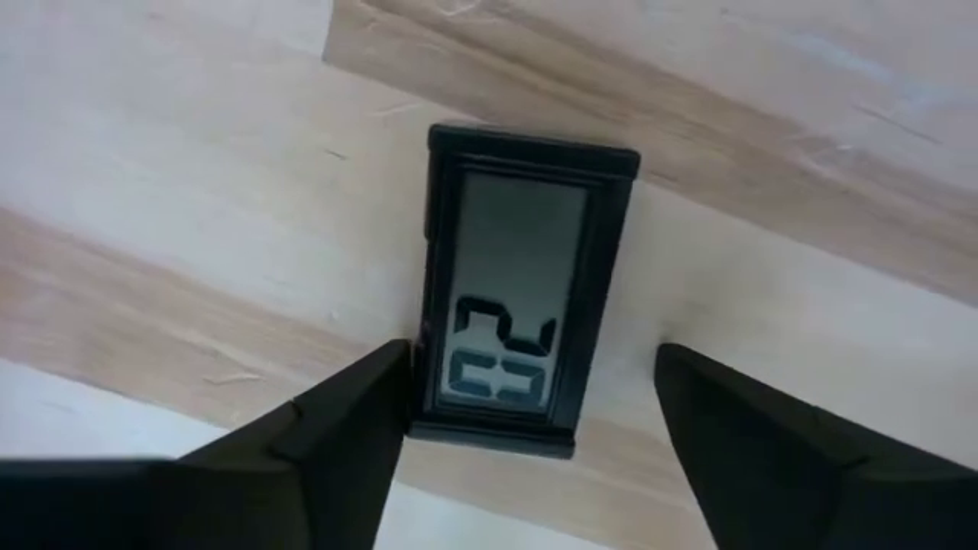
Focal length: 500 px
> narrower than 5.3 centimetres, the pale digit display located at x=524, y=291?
yes
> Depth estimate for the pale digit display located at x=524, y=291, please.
96 millimetres
